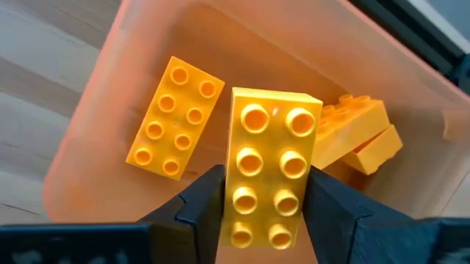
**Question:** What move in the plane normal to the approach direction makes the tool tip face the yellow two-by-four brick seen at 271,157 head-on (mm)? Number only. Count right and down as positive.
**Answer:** 1, -17

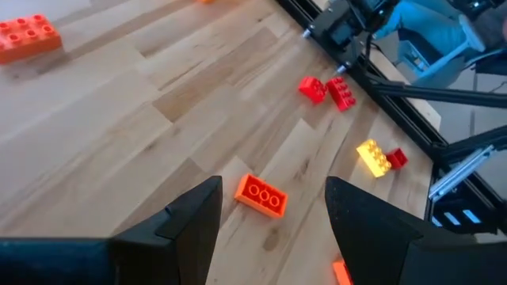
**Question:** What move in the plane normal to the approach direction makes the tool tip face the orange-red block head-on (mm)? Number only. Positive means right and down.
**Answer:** -4, 116

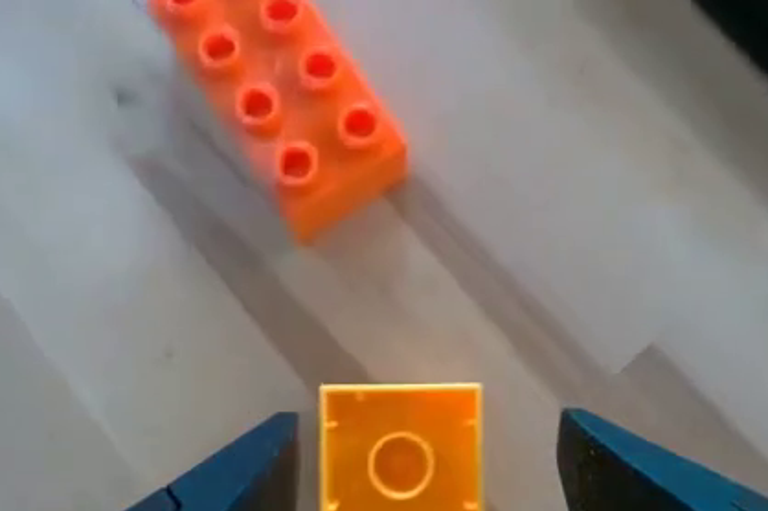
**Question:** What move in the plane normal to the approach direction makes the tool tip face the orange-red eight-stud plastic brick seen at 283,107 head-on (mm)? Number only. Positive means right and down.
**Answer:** -32, -56

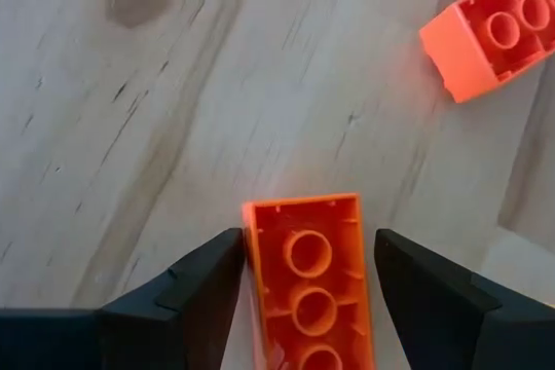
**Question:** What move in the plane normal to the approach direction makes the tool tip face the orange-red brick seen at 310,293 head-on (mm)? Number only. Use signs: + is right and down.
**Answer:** -2, 5

